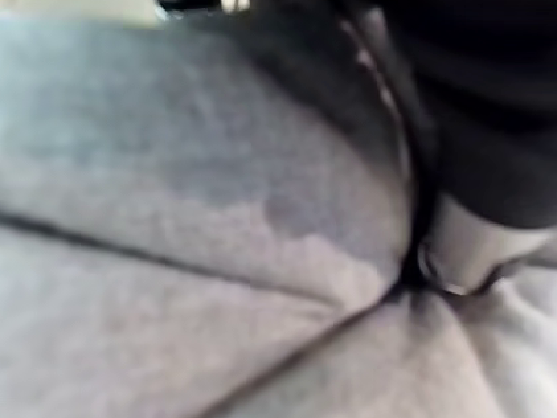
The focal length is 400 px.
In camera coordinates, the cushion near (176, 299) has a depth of 6.5 cm.
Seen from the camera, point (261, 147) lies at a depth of 6.7 cm.
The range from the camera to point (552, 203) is 5.9 cm.
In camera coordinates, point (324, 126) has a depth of 7.0 cm.
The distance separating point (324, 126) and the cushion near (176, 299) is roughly 3.7 cm.
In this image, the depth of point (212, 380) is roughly 6.6 cm.
